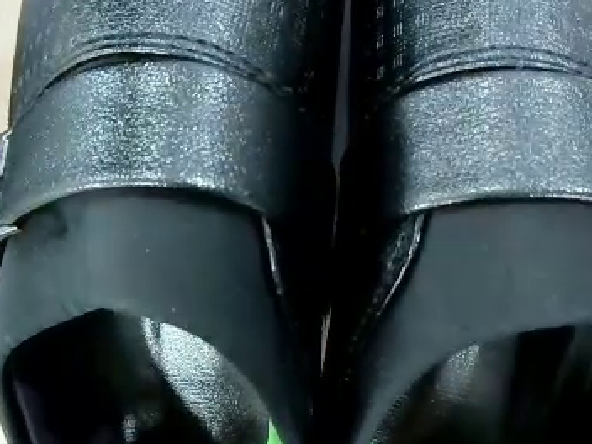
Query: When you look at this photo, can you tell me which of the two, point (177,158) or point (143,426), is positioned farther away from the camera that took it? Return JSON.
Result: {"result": "point (143,426)"}
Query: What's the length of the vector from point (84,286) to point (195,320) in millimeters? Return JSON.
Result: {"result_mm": 17}
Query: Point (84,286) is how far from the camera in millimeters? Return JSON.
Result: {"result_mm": 87}
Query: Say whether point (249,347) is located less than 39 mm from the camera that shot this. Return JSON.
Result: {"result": false}
